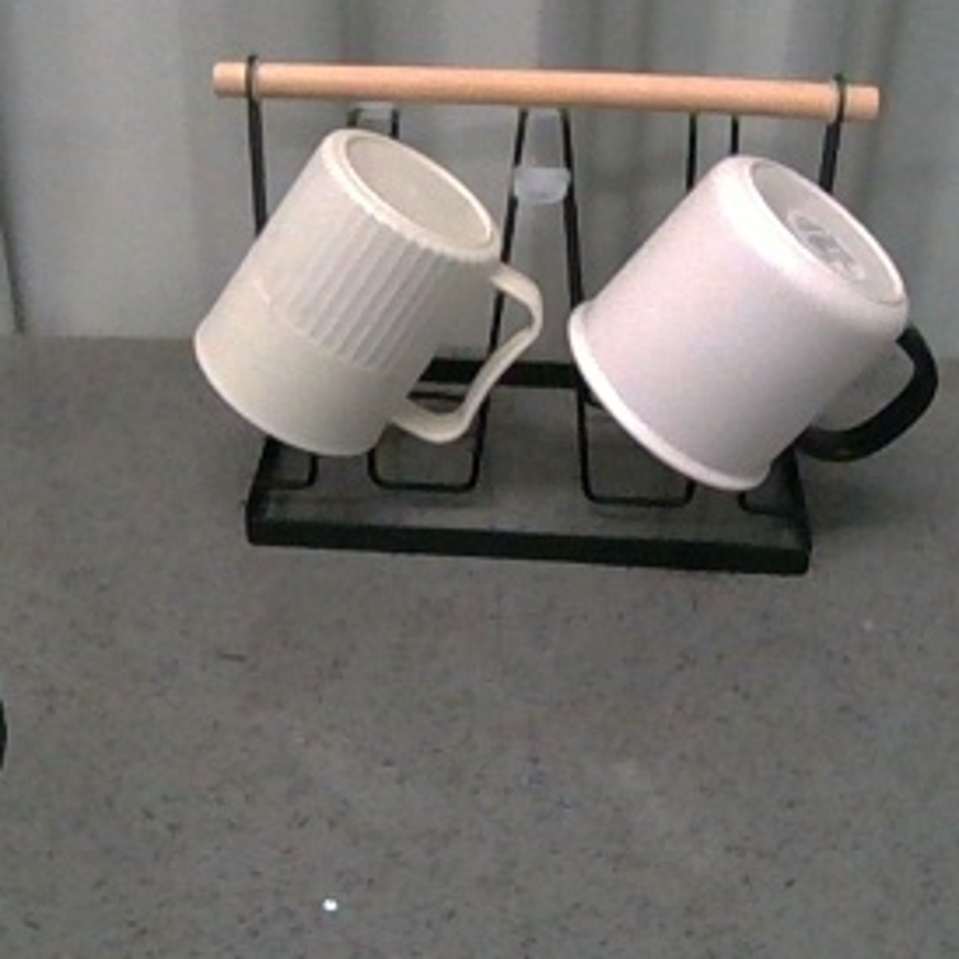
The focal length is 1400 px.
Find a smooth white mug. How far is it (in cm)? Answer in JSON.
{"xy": [761, 295], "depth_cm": 45.8}
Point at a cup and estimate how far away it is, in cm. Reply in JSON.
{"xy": [372, 267], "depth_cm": 47.7}
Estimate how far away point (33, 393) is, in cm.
66.2
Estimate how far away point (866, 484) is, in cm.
59.9
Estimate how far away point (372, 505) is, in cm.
57.8
